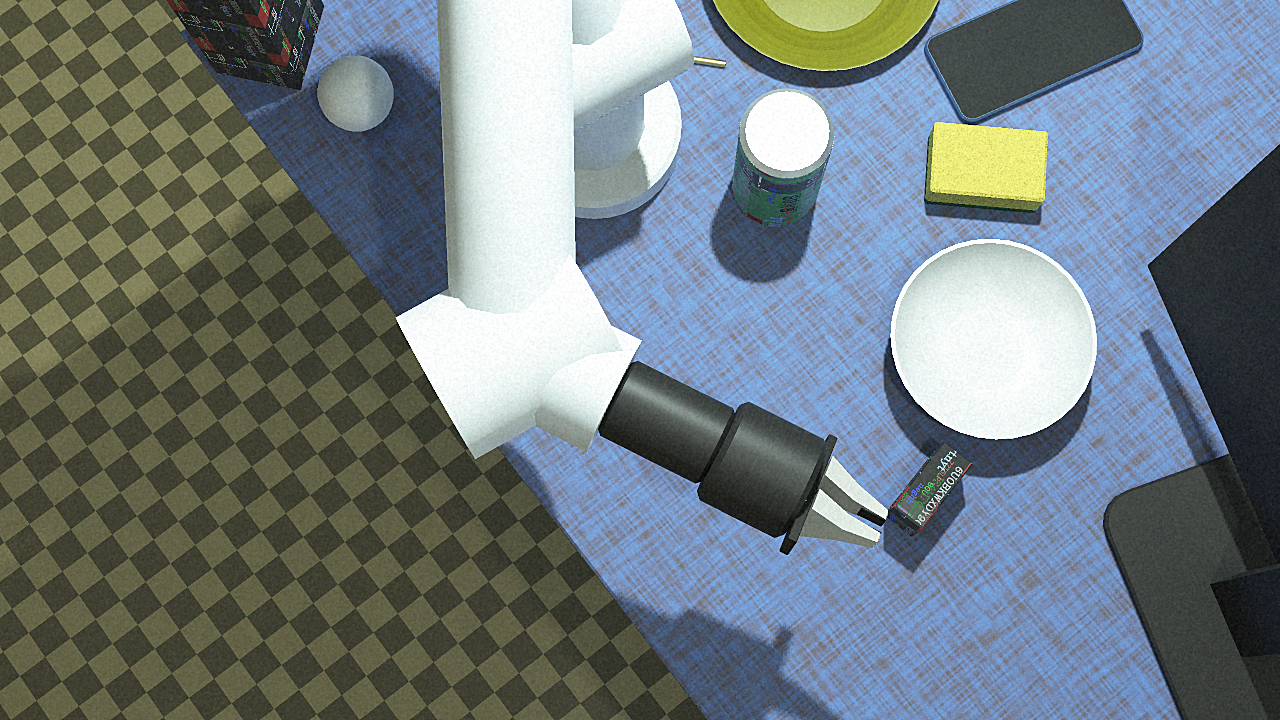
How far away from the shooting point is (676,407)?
97.6 centimetres

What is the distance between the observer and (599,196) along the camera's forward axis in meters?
1.203

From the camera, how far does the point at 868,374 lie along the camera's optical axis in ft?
3.962

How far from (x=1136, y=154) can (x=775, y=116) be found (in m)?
0.311

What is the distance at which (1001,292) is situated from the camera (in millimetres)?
1212

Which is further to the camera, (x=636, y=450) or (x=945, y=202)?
(x=945, y=202)

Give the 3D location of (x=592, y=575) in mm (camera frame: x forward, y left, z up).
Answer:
(2104, 62, -280)

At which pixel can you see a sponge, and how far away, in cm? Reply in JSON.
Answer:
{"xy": [986, 167], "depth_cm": 120.8}

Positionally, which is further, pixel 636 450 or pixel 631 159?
pixel 631 159

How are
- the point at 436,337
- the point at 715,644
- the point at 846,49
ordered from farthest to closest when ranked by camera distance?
the point at 846,49
the point at 715,644
the point at 436,337

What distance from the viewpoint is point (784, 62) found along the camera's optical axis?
1237 millimetres

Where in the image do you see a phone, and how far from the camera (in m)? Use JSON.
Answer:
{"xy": [1027, 51], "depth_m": 1.252}

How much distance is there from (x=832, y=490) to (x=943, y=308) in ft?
0.881

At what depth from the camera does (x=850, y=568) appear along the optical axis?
117.7cm

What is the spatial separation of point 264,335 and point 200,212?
19.8cm

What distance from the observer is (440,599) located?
6.890 feet

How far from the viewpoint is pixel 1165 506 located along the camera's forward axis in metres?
1.174

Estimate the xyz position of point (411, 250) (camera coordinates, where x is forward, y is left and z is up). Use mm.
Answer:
(1232, 174, 83)

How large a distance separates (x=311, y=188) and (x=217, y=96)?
108.8cm
